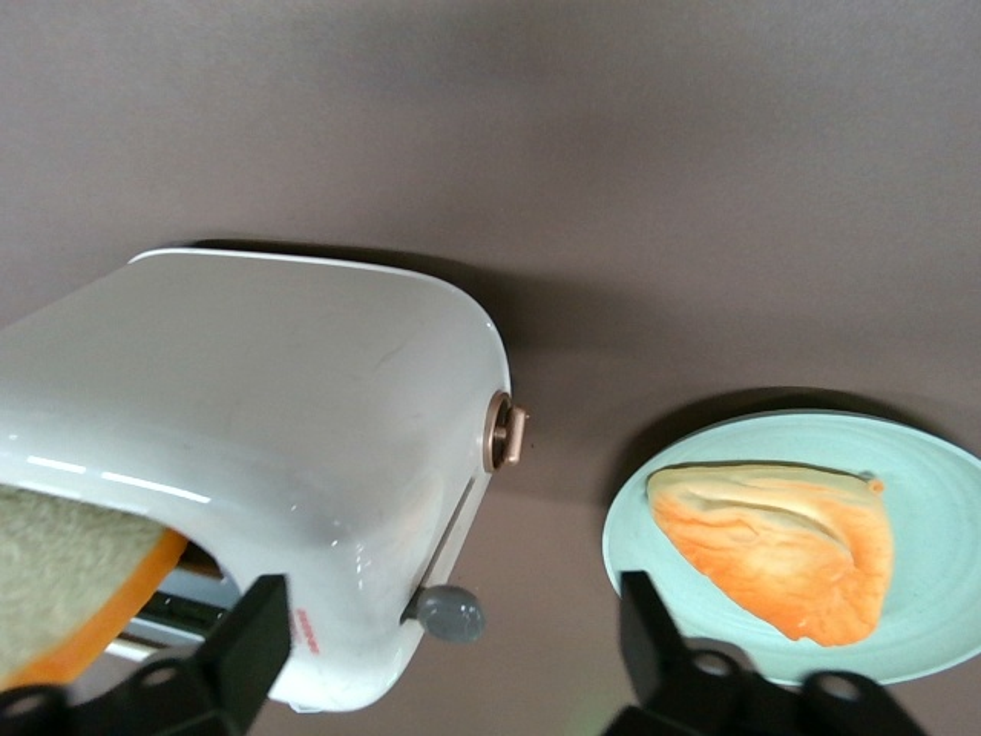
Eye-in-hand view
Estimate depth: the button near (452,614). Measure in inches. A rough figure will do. 8 in
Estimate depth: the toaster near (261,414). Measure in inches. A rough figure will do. 8 in
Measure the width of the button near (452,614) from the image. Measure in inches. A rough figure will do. 1 in
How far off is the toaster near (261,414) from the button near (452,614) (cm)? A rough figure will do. 9 cm
